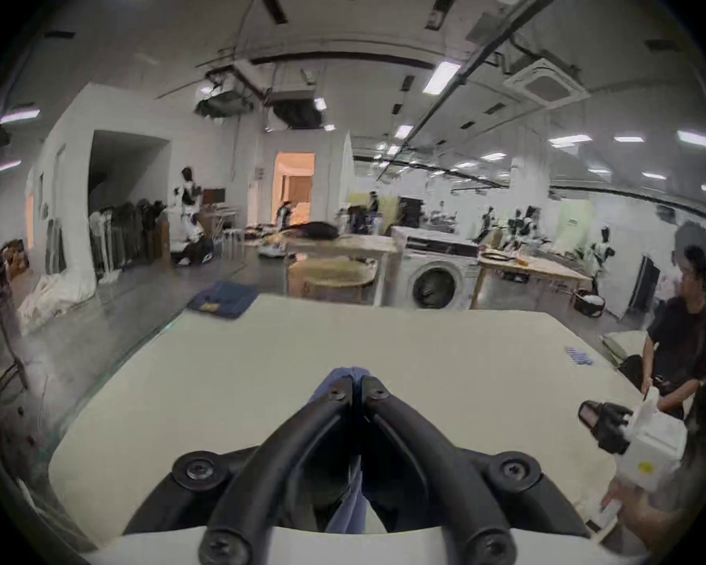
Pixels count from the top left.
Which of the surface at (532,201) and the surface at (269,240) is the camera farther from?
The surface at (532,201).

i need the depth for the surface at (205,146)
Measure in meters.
Around 3.80 m.

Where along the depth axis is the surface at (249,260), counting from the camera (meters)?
Around 3.46 m.

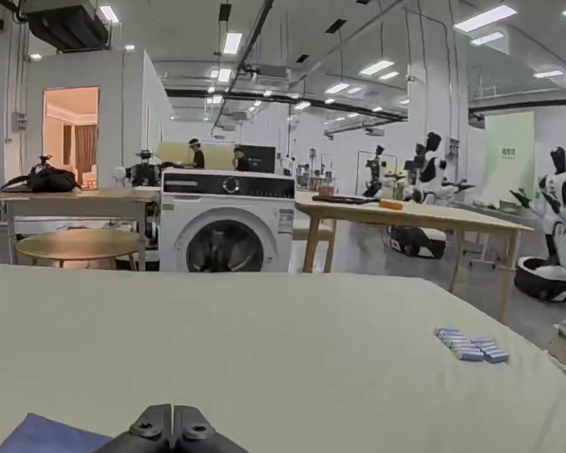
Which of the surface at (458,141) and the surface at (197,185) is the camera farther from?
The surface at (458,141).

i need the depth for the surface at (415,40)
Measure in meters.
Around 6.21 m.

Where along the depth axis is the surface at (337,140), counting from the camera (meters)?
Around 8.10 m.

